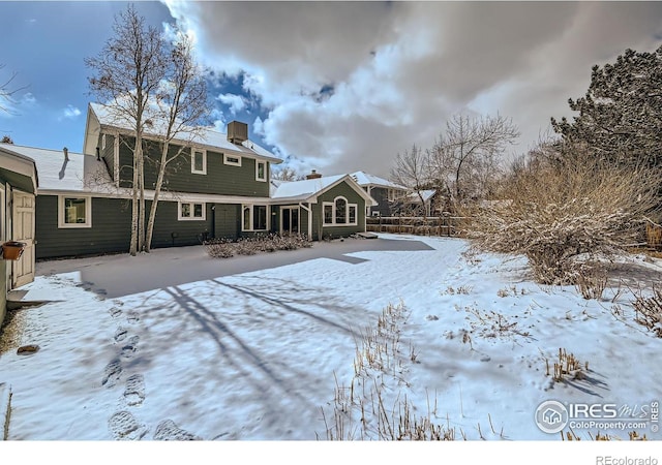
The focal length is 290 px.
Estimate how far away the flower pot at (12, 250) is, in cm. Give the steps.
Opposite edges: (0, 249), (24, 249)
Actual size ≈ 33.0 cm
Size in pixels = 24 - 0 = 24 px
Depth = focal length × actual size / size in pixels = 290 × 33.0 / 24 = 398.8 cm
